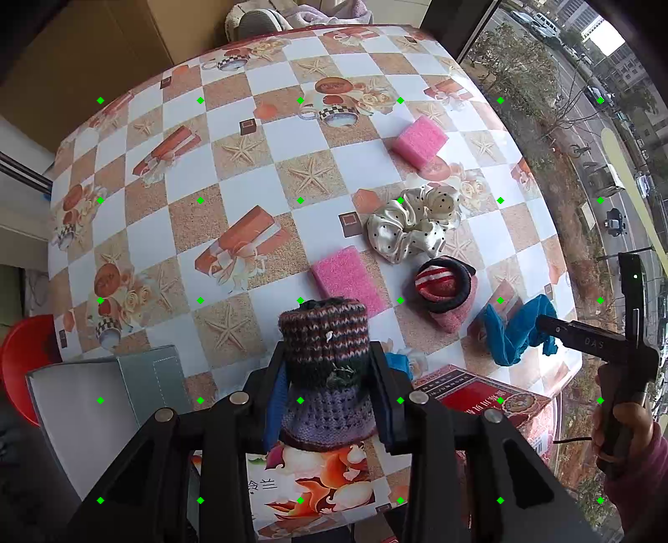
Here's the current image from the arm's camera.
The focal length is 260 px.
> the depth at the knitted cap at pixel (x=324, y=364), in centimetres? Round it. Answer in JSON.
{"estimate_cm": 9}
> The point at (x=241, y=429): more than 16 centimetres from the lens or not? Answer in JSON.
{"estimate": false}
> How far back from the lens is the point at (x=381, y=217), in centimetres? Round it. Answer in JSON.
{"estimate_cm": 24}
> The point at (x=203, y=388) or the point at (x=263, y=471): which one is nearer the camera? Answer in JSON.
{"estimate": "point at (x=263, y=471)"}
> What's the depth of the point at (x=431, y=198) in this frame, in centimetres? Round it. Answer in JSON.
{"estimate_cm": 23}
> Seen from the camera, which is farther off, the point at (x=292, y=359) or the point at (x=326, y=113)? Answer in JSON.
{"estimate": "point at (x=326, y=113)"}
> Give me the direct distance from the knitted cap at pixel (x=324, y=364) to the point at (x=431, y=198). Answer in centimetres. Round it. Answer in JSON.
{"estimate_cm": 20}
